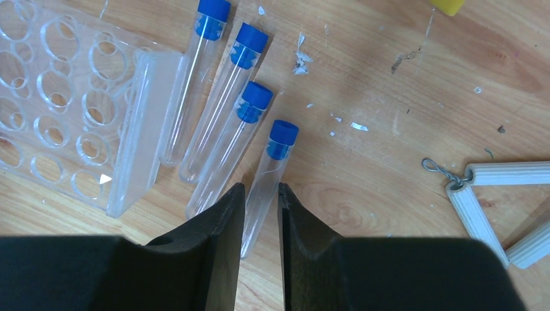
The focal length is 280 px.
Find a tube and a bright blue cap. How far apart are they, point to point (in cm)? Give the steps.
Tube: pixel (283, 135), depth ≈ 13.4 cm
Bright blue cap: pixel (257, 96), depth ≈ 12.7 cm
Difference in the image plane ≈ 2.1 cm
Depth difference = 13.4 - 12.7 = 0.7 cm
Distance = √(difference in the image plane² + depth difference²) = √(2.1² + 0.7²) = 2.2 cm
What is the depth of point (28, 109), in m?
0.146
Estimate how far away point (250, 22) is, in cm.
12.4
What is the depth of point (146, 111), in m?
0.115
